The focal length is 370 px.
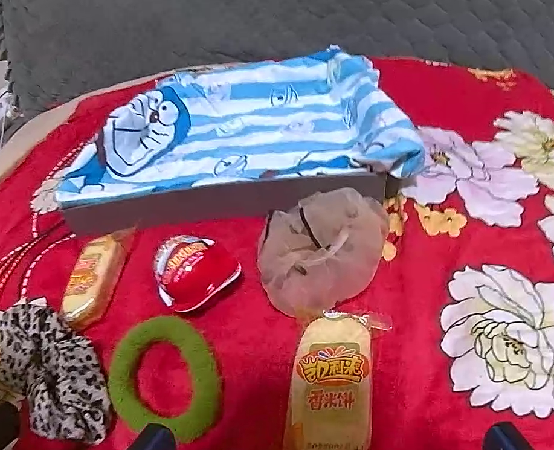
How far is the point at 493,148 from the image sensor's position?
0.327 m

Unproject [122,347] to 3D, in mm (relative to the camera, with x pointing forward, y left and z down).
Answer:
(212, 101, 72)

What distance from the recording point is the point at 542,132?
33.7 centimetres

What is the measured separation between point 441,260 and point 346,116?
7.20 inches

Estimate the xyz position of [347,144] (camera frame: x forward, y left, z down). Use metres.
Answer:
(0.326, -0.061, -0.074)

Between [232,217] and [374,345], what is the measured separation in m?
0.146

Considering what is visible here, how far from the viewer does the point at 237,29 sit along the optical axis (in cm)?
60.7

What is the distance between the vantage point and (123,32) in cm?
58.5

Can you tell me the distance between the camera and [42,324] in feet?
0.708

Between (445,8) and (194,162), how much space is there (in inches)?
22.43

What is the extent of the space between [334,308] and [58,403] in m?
0.182

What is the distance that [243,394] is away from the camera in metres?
0.189

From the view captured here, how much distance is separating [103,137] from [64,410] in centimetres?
27.3

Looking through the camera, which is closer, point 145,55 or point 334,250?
point 334,250

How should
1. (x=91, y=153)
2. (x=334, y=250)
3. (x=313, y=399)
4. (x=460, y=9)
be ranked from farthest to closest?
1. (x=460, y=9)
2. (x=91, y=153)
3. (x=334, y=250)
4. (x=313, y=399)

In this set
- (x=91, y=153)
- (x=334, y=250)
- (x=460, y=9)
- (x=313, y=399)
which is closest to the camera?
(x=313, y=399)

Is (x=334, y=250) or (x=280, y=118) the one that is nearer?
(x=334, y=250)

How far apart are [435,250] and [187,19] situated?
0.601 m

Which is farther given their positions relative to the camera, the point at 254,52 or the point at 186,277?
the point at 254,52

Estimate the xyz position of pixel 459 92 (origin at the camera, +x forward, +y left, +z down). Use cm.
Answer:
(42.9, -22.9, -19.0)

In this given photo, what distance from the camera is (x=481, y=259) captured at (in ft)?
0.732

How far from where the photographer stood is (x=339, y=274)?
205 millimetres

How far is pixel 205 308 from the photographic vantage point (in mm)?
234
